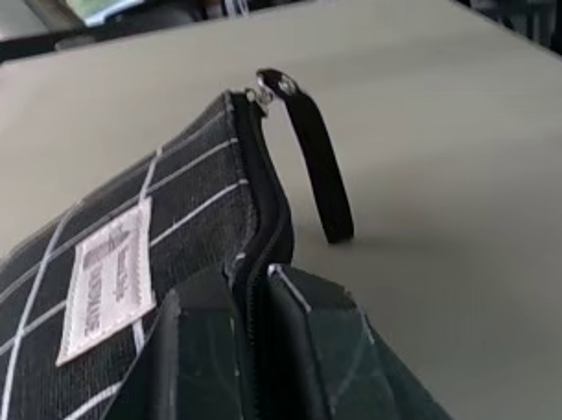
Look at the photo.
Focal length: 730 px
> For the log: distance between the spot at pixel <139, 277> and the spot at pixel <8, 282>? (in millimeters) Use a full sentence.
The distance from the spot at pixel <139, 277> to the spot at pixel <8, 282> is 63 mm.
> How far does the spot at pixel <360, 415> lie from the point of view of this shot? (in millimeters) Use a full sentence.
The z-distance from the camera to the spot at pixel <360, 415> is 66 mm.
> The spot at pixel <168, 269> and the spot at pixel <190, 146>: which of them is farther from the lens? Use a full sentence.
For the spot at pixel <168, 269> versus the spot at pixel <190, 146>, the deeper object is the spot at pixel <190, 146>.
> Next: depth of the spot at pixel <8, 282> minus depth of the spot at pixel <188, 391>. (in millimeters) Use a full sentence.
Relative to the camera, the spot at pixel <8, 282> is deeper than the spot at pixel <188, 391> by 129 mm.
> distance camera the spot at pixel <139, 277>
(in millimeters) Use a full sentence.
From the lens, the spot at pixel <139, 277> is about 154 mm away.
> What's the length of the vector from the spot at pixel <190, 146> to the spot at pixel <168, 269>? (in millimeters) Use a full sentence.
The distance separating the spot at pixel <190, 146> and the spot at pixel <168, 269> is roughly 58 mm.
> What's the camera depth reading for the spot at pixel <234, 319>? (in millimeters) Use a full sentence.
The camera sees the spot at pixel <234, 319> at a depth of 81 mm.
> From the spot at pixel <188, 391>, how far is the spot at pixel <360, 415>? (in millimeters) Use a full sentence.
In the real scene, the spot at pixel <188, 391> and the spot at pixel <360, 415> are separated by 16 mm, point to point.
